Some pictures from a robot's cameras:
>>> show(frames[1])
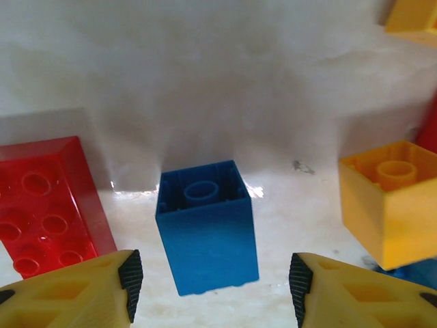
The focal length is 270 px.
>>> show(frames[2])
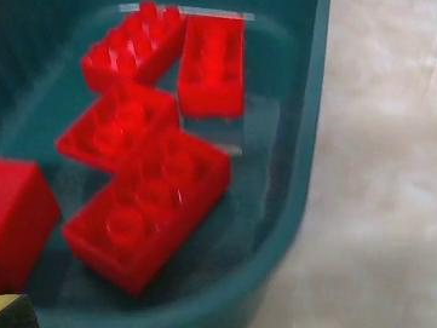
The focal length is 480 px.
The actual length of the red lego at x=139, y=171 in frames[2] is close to 6.6 cm.
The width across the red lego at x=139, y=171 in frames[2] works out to 3.8 cm.
